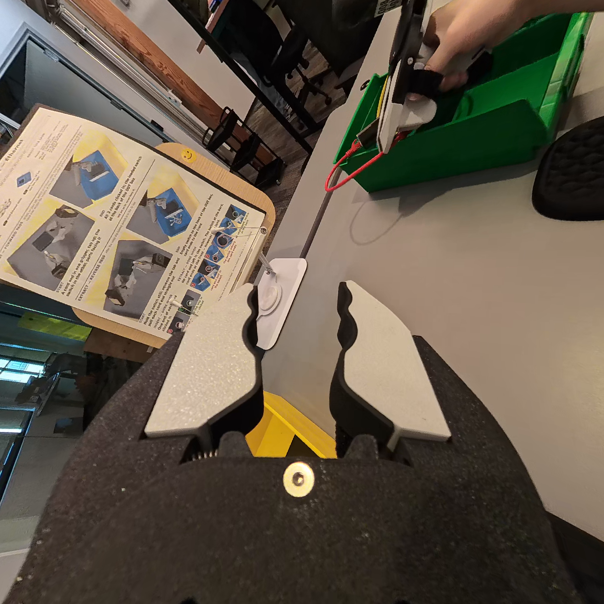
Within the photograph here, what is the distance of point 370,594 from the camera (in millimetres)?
37

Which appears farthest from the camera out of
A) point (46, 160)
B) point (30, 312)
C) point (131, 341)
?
point (30, 312)

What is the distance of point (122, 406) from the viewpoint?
0.216ft

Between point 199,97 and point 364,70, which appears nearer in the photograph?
point 364,70

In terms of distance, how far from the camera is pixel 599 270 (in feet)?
0.82

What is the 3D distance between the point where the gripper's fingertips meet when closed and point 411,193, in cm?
40.9

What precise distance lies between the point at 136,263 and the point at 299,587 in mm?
478

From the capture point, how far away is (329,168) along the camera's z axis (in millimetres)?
678

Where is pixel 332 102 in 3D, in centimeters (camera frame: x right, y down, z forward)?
(30.6, -197.3, 250.1)

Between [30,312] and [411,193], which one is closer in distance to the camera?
[411,193]

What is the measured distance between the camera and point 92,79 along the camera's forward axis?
9.713 ft

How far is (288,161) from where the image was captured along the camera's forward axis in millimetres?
2706

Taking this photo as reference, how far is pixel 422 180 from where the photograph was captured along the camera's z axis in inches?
17.21

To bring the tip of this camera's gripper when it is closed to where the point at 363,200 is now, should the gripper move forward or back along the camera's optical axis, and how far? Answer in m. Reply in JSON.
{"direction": "forward", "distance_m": 0.391}

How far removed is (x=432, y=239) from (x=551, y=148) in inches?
6.23

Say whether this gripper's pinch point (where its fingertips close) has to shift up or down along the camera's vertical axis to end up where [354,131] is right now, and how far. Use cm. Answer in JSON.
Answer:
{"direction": "up", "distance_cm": 32.2}

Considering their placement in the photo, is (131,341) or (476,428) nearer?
(476,428)

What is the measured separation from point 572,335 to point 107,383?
19.710ft

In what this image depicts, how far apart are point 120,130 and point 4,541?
177.97 inches

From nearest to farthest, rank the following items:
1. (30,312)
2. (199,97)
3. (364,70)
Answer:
(364,70) → (199,97) → (30,312)

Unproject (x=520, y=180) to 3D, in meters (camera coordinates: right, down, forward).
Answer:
(0.286, -0.159, 0.333)

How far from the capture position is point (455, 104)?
0.42 meters

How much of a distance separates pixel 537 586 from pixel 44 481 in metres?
4.94

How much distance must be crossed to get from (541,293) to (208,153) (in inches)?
181.84

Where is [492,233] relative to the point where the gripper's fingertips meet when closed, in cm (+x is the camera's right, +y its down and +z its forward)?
(25.0, -8.0, 18.7)

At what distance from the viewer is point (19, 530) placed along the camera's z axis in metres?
2.22

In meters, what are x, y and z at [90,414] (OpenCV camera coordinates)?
(-3.767, 2.005, 4.519)
